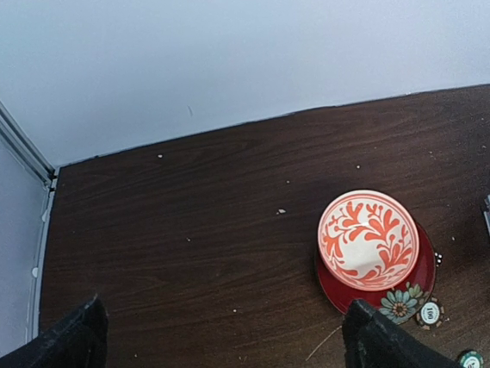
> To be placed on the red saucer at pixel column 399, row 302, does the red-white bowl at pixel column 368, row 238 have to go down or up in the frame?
down
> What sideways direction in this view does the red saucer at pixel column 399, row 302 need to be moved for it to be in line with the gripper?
left
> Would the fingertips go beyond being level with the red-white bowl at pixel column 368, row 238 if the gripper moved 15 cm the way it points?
no
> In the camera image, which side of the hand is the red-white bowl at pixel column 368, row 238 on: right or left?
right
